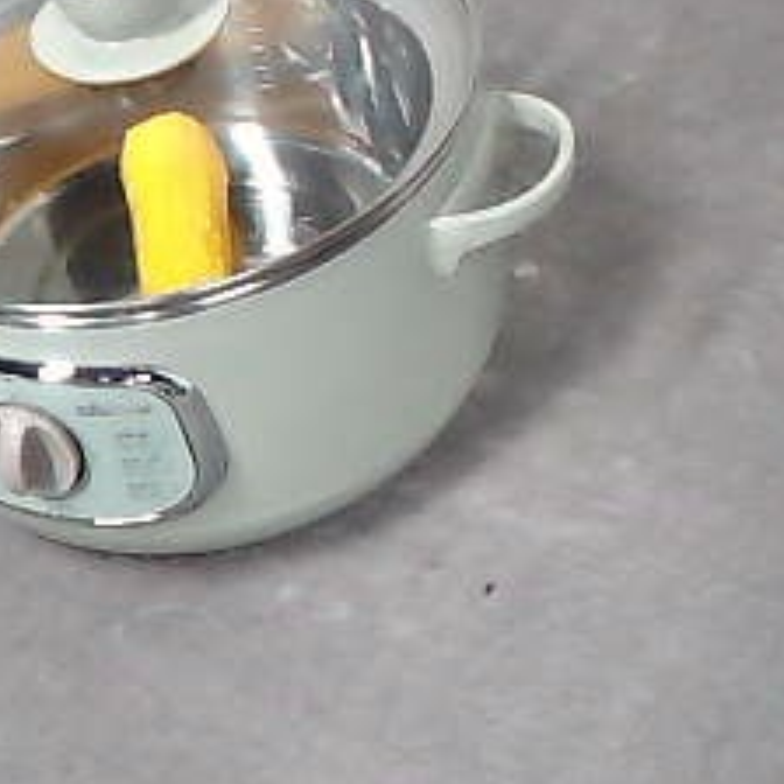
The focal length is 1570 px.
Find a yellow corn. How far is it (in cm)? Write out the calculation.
Pixel: (180, 197)
Endpoints: (129, 209), (229, 193)
Apparent size = √((229 − 129)² + (209 − 193)²) = 101 px
Actual size ≈ 3.9 cm
Distance from the camera = focal length × actual size / apparent size = 1570 × 3.9 / 101 = 60.6 cm
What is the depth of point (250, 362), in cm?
50.3
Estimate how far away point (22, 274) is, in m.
0.63
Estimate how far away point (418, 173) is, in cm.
50.6
